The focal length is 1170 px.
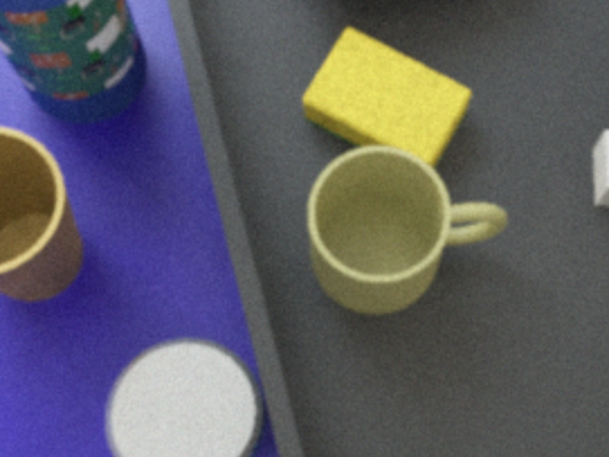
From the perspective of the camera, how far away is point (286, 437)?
24.29 inches

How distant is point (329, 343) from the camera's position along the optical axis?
0.703 metres

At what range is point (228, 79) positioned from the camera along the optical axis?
75.2 centimetres

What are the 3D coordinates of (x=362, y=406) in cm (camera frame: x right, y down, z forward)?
(3.4, 10.4, 69.2)

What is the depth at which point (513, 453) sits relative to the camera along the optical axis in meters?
0.681

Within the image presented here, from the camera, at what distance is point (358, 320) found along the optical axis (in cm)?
70.6

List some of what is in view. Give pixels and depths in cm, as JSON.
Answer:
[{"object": "can", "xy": [185, 417], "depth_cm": 66.1}, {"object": "sponge", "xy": [385, 100], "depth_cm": 71.0}, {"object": "mug", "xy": [385, 228], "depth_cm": 71.8}]

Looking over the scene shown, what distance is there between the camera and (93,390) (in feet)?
2.305

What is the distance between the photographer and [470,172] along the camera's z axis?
28.76 inches

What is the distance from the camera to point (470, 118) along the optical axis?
0.741 m
